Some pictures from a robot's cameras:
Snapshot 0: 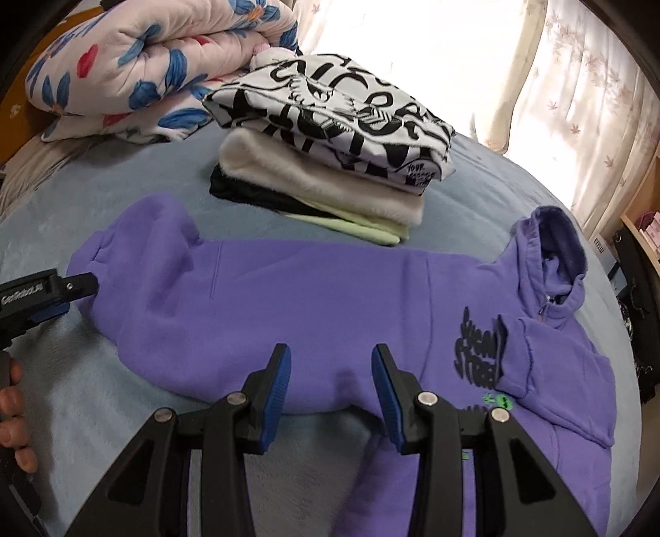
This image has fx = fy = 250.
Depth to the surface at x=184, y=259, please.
19 cm
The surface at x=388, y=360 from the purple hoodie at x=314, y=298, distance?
13 cm
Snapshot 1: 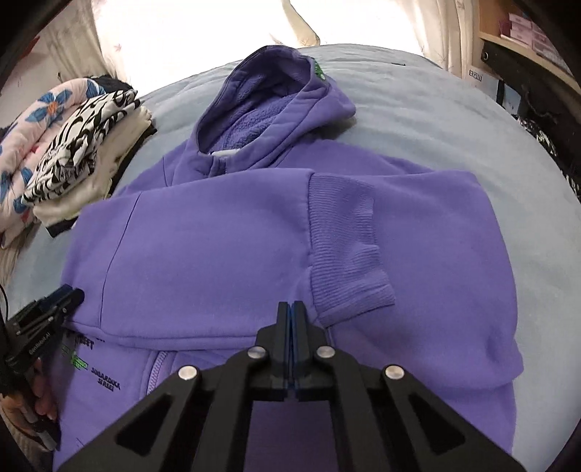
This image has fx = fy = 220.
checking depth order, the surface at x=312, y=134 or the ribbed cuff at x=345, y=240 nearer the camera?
the ribbed cuff at x=345, y=240
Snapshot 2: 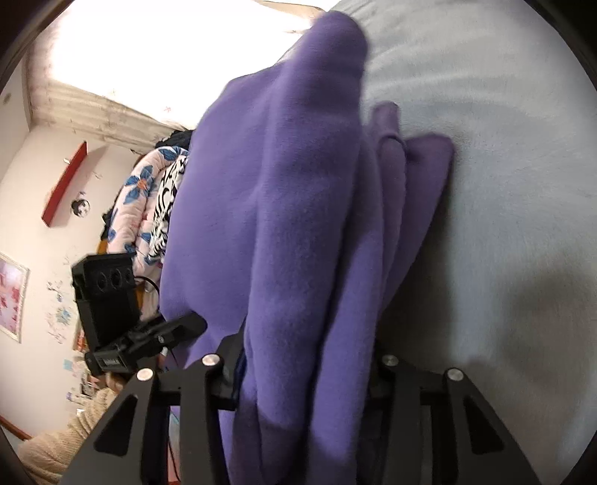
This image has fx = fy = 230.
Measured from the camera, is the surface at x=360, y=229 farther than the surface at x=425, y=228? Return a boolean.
false
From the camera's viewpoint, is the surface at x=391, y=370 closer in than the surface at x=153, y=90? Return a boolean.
true
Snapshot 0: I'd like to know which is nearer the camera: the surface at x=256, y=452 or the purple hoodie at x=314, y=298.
the surface at x=256, y=452
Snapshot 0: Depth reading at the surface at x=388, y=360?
10 cm
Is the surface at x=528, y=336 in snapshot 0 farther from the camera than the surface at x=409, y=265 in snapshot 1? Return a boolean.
true
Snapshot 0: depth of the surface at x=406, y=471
13 cm
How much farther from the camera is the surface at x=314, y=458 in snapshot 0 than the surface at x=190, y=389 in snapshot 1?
9 cm
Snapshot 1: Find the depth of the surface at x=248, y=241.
15 cm
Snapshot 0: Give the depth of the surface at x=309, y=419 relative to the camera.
16 cm
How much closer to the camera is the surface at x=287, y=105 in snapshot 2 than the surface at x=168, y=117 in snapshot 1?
34 cm
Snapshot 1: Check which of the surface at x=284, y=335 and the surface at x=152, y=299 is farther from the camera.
the surface at x=152, y=299
